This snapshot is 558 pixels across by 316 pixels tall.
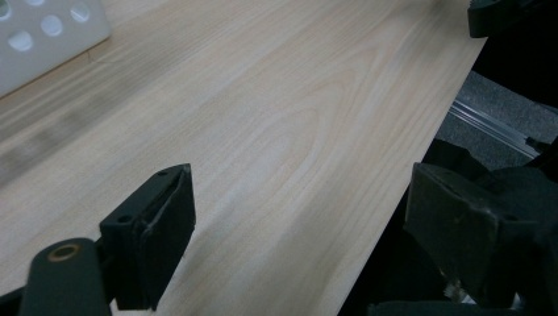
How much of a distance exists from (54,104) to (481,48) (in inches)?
11.39

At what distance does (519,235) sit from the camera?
0.196 ft

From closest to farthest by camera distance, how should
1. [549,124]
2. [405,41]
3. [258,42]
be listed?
1. [258,42]
2. [405,41]
3. [549,124]

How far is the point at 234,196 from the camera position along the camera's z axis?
127 millimetres

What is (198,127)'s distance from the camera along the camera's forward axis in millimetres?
144

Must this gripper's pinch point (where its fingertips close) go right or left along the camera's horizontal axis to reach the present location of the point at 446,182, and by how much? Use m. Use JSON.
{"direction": "right", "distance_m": 0.037}

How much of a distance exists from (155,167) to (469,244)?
119mm

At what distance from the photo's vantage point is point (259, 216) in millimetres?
124

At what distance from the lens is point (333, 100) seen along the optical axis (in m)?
0.168

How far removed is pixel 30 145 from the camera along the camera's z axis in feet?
0.410

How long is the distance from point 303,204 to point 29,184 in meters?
0.115

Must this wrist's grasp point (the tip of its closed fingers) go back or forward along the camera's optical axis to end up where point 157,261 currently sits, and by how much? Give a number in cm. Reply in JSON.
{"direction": "back", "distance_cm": 4.4}

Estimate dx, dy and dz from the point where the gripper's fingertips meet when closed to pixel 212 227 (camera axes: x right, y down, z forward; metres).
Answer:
(-0.037, 0.021, 0.005)

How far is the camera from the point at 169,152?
134 mm

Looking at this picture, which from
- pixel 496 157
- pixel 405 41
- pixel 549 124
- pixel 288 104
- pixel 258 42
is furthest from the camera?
pixel 549 124

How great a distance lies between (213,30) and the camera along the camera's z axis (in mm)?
184

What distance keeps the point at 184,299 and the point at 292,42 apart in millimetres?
161

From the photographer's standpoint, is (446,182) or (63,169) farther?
(63,169)

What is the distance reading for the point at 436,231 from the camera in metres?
0.080

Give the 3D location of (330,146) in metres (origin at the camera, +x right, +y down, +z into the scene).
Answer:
(0.027, -0.006, 0.150)

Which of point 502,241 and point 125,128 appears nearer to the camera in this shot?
point 502,241

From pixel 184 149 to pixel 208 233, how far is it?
4.3 centimetres

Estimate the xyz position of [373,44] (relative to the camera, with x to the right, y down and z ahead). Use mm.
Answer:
(67, -82, 204)

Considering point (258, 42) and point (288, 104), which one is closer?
point (288, 104)

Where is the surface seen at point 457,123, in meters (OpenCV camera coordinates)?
(0.648, -0.128, 1.032)

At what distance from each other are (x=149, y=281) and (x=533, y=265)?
0.277 feet

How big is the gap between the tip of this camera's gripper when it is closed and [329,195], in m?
0.028
